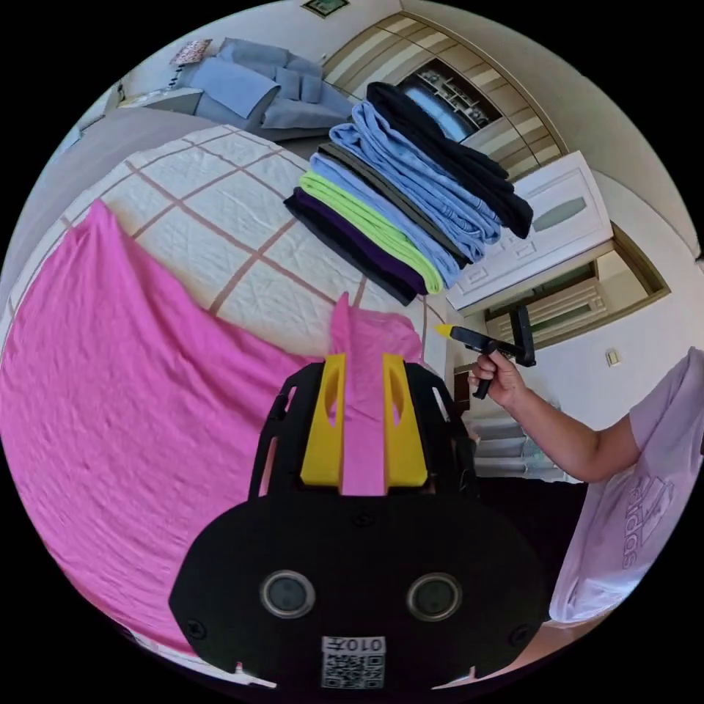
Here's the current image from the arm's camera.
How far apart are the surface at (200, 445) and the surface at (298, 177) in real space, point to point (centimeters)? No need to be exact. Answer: About 63 centimetres.
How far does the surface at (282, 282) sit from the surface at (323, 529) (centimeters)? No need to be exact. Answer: Roughly 35 centimetres.
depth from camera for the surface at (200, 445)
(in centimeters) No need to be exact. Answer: I'd say 17 centimetres.
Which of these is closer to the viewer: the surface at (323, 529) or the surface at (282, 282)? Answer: The surface at (323, 529).
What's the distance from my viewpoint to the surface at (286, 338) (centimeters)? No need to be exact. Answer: Maybe 31 centimetres.
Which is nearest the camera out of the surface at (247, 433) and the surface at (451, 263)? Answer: The surface at (247, 433), by the look of it.
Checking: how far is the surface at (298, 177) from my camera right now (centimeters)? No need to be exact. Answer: Estimated at 42 centimetres.
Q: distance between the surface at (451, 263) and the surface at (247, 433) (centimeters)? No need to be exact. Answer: That's roughly 48 centimetres.
